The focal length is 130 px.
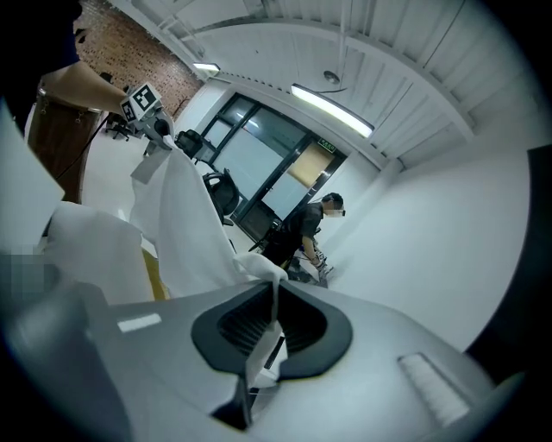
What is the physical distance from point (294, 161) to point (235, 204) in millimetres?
2305

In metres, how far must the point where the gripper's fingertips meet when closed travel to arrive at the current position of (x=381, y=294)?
0.936

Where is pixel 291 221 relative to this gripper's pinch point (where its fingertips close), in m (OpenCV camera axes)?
(0.151, -0.007, 1.239)

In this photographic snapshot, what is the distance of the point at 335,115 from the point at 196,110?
3.790 meters

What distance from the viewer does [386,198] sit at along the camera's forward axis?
57.76 inches

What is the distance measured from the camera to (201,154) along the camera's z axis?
2.984 meters

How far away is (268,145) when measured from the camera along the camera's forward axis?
8.853 feet

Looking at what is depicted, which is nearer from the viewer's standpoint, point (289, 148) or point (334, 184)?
point (334, 184)

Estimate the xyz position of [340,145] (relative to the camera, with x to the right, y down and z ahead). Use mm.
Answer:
(1201, -1364, 2159)

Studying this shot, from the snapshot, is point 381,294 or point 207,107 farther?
point 207,107

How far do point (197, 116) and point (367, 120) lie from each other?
396.2 cm

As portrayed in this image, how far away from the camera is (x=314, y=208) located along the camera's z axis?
130.1 centimetres

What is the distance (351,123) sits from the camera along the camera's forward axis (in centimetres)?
123.2

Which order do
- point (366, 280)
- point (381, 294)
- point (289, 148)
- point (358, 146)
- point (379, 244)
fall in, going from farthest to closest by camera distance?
point (289, 148) > point (358, 146) > point (379, 244) > point (366, 280) > point (381, 294)

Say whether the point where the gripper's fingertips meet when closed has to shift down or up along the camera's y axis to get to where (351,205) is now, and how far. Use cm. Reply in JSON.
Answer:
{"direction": "up", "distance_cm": 23.4}

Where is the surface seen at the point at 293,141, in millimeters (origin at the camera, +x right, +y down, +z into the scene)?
(356, -1639, 2571)

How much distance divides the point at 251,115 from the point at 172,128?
3.408 meters

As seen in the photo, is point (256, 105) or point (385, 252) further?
point (256, 105)

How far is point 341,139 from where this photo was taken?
78.75 inches

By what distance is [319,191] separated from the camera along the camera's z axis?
216.2cm

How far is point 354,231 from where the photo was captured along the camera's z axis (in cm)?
169.1

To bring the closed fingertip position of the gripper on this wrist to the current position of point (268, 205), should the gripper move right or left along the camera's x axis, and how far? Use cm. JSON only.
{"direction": "left", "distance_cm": 17.6}

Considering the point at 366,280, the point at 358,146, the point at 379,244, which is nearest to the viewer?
the point at 366,280

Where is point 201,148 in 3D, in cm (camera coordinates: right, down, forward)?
(-150.0, -136.4, 218.6)

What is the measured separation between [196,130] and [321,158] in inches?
130.70

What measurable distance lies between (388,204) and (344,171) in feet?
3.194

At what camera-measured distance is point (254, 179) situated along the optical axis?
2781 mm
